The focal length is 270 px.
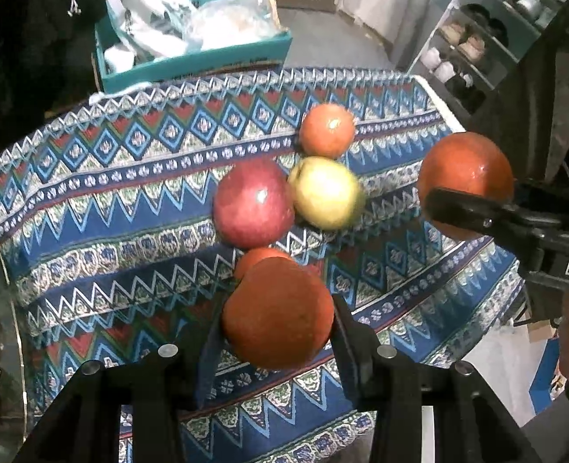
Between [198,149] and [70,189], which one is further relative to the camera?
[198,149]

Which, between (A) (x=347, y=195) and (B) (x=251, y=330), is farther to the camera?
(A) (x=347, y=195)

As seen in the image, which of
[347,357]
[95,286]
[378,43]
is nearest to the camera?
[347,357]

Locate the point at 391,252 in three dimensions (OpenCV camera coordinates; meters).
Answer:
(0.113, 0.022, 0.272)

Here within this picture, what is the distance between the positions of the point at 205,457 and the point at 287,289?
166mm

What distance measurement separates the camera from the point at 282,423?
6.64 inches

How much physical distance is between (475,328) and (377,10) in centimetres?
176.9

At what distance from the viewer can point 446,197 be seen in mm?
119

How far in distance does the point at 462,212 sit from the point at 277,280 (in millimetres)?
94

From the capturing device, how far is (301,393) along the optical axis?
18.6 centimetres

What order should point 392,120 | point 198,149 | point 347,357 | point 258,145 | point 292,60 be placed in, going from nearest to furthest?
point 347,357, point 198,149, point 258,145, point 392,120, point 292,60

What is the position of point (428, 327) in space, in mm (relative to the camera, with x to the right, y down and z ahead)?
(141, 93, 225)

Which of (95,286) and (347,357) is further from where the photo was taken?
(95,286)

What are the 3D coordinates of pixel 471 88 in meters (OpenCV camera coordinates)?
(0.737, -0.550, 0.758)

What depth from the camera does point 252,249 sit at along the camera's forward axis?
20.5 cm

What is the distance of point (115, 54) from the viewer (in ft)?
1.137

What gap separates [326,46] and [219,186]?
1.293 meters

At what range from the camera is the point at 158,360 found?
68mm

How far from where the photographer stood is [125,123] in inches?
9.28

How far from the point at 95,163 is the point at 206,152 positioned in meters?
0.117

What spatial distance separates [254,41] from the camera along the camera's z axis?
38.2cm

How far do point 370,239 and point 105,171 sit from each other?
0.276 meters

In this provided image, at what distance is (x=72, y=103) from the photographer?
1.623 feet
